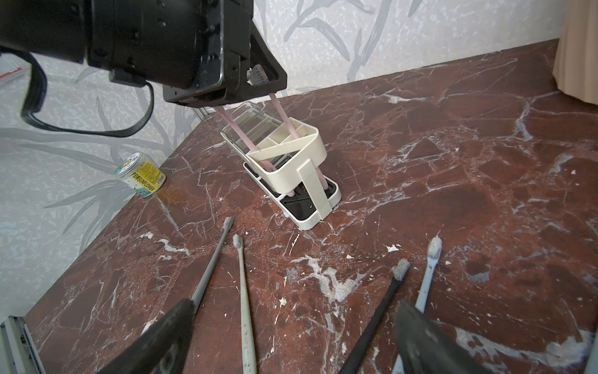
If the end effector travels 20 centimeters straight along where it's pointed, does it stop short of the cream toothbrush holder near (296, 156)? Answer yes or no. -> No.
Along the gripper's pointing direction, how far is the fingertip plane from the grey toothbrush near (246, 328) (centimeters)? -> 8.9
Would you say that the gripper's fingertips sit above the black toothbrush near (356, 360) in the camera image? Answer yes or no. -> Yes.
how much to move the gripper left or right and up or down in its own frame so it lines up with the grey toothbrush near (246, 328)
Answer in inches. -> left by 2.1, down by 6.2
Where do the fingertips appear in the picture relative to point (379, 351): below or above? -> Above.
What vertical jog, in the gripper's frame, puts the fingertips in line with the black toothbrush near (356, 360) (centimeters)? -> down by 12.8
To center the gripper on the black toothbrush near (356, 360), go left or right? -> right
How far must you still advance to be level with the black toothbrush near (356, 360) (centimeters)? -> 4.4
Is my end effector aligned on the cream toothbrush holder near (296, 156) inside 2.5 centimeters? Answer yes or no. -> Yes.
